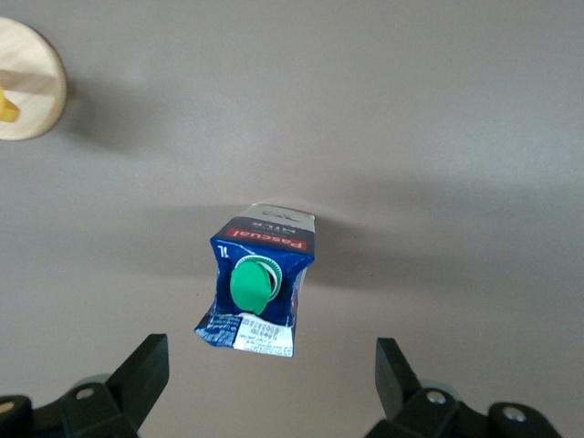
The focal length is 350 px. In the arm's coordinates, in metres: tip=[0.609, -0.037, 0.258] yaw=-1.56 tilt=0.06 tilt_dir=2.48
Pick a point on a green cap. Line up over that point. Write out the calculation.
Green cap: pixel (256, 277)
Spot straight below the gripper: (283, 303)
Gap right in the image ~ -0.015 m
Gap up in the image ~ 0.020 m
Image right, in the arm's axes = (cos(yaw), sin(yaw)) = (cos(-1.56), sin(-1.56)) = (0.011, -1.000)
Image up, in the arm's axes = (-sin(yaw), cos(yaw)) = (1.000, 0.011)
Move = gap right * image right + gap up * image up = -0.015 * (0.011, -1.000) + 0.020 * (1.000, 0.011) = (0.020, 0.015) m
Goal = tip + move = (0.609, -0.037) + (0.020, 0.015) = (0.629, -0.022) m
Distance to move = sqrt(0.020**2 + 0.015**2) = 0.025 m
Lined up to begin with (within 0.02 m)? 0.025 >= 0.02, so no
